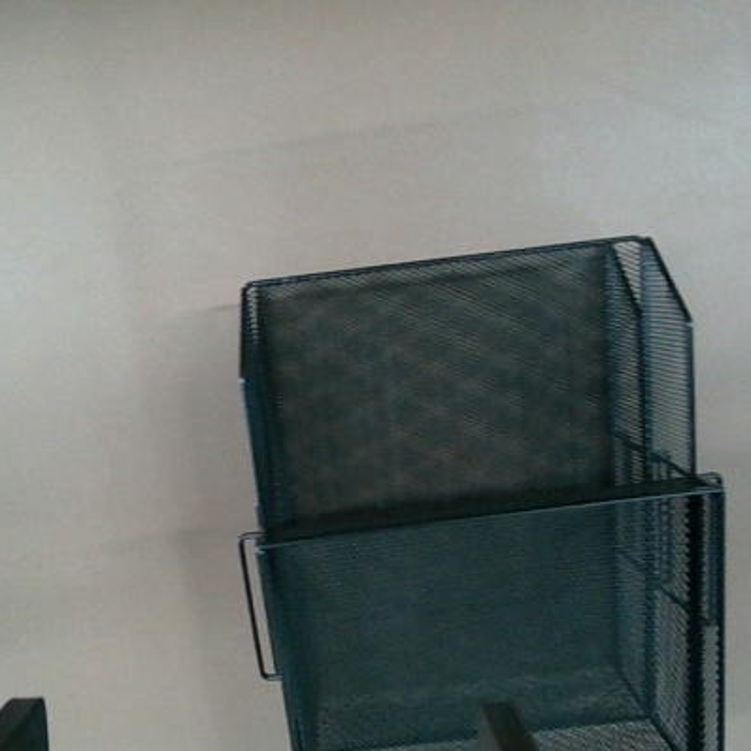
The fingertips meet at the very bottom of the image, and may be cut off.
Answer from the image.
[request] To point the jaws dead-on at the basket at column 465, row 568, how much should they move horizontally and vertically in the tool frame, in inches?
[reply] 4.9 in to the right, 2.7 in down.
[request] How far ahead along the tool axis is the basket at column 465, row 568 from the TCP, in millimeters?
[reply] 372 mm.
